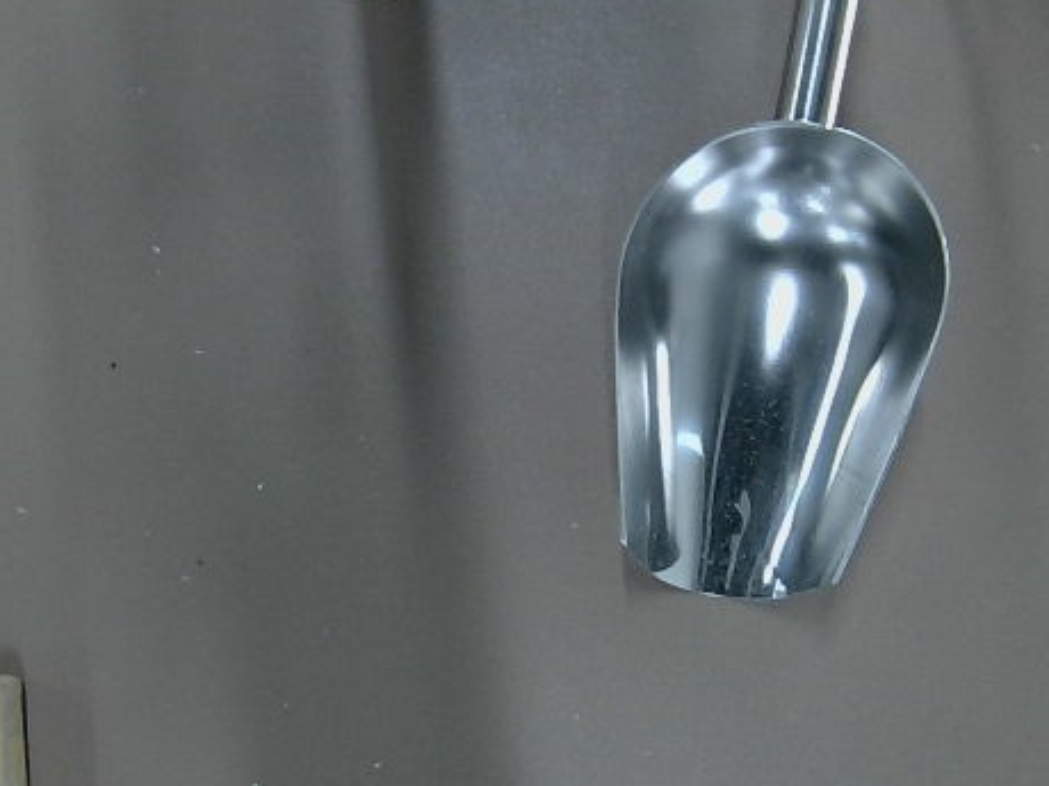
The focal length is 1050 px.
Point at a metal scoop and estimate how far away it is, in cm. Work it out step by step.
Pixel: (783, 281)
Opposite edges: (768, 598), (792, 40)
Apparent span = sqrt((792 - 768)^2 + (598 - 40)^2) = 559 px
Physical span ≈ 17.2 cm
Depth = focal length * physical span / apparent span = 1050 * 17.2 / 559 = 32.3 cm
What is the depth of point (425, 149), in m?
0.37
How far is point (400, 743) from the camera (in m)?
0.36
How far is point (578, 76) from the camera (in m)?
0.36
